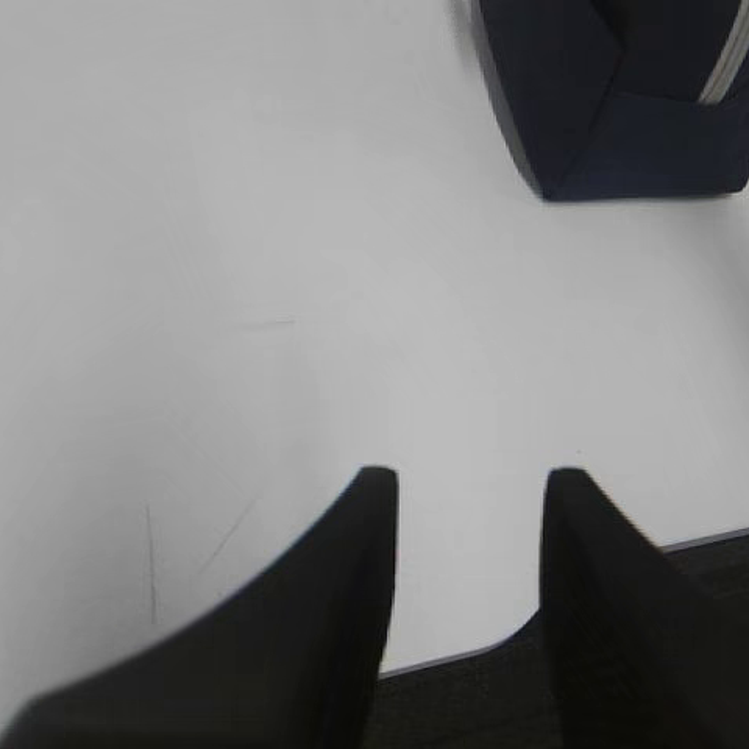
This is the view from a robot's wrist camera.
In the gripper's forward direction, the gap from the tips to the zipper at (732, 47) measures 31.0 cm.
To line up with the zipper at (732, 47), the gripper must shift right.
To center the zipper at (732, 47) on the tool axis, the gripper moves 12.9 cm to the right and 7.5 cm up.
